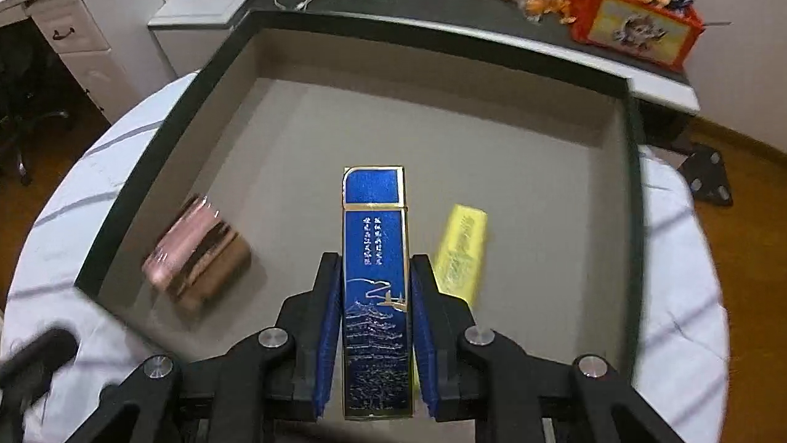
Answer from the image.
Find the true width of the slim blue gold-trimmed box.
0.018 m
Estimate the camera's range to the slim blue gold-trimmed box.
0.101 m
Which one is closer to the lens, the yellow highlighter or the shallow dark-rimmed tray, in this image?
The yellow highlighter
